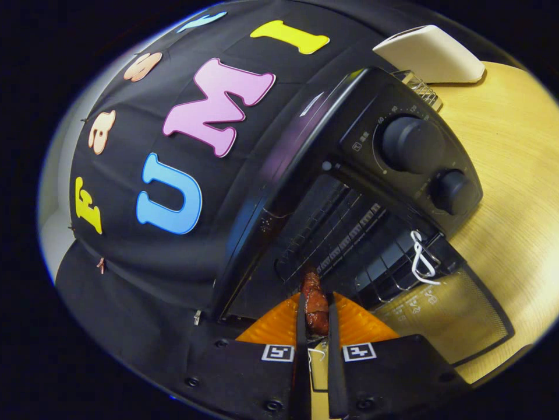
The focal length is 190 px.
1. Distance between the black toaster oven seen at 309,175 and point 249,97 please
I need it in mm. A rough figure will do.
589mm
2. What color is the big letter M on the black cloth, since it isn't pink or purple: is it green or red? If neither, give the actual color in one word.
Pink
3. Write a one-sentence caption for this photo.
A robot gripper holds a brown item in front of a toaster oven on a wooden table, with colorful letters on a black cloth behind.
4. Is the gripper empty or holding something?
Holding something
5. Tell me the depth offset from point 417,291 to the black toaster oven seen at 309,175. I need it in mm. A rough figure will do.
-59mm
